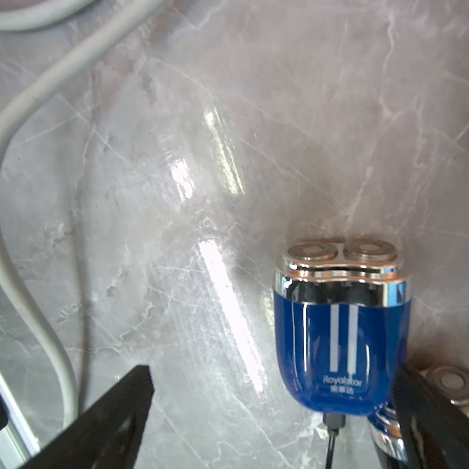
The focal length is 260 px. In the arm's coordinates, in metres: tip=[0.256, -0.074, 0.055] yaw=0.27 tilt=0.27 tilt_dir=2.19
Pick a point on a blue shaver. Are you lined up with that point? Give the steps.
Blue shaver: pixel (343, 292)
Spot straight below the gripper: (278, 345)
Error right in the image ≈ 0.026 m
Error up in the image ≈ 0.026 m
Image right, in the arm's axes = (cos(yaw), sin(yaw)) = (cos(0.27), sin(0.27)) = (0.964, 0.267)
Image up, in the arm's axes = (-sin(yaw), cos(yaw)) = (-0.267, 0.964)
Move = error right * image right + error up * image up = 0.026 * (0.964, 0.267) + 0.026 * (-0.267, 0.964) = (0.018, 0.032) m
New position = tip + move = (0.256, -0.074) + (0.018, 0.032) = (0.274, -0.042) m
Distance to move = sqrt(0.018^2 + 0.032^2) = 0.037 m
Lined up (within 0.02 m)? 0.037 >= 0.02, so no
